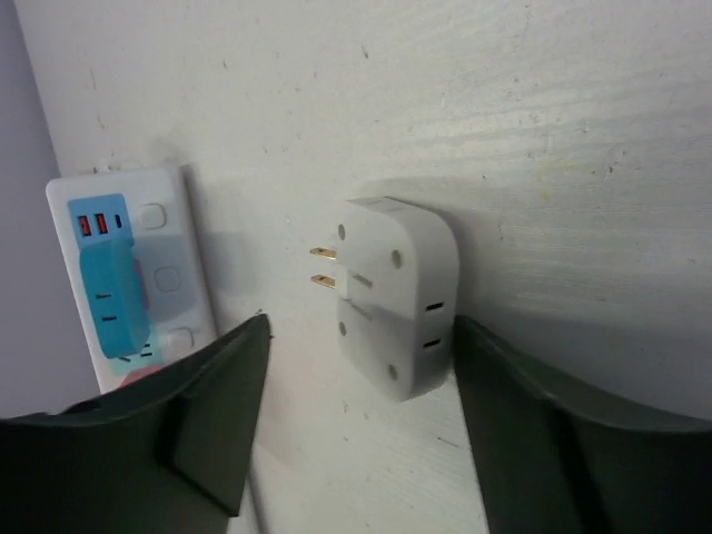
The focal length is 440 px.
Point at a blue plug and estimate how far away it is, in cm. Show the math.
Pixel: (112, 283)
Edge pixels: (102, 242), (129, 355)
Size in the image = sqrt((129 - 102)^2 + (355 - 242)^2) = 116 px
Real size: about 6.3 cm
Depth = focal length * real size / size in the image = 440 * 6.3 / 116 = 23.9 cm
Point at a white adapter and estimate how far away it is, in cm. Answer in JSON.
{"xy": [394, 283], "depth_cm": 13.5}
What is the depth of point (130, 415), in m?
0.067
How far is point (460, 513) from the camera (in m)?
0.175
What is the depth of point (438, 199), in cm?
14.7
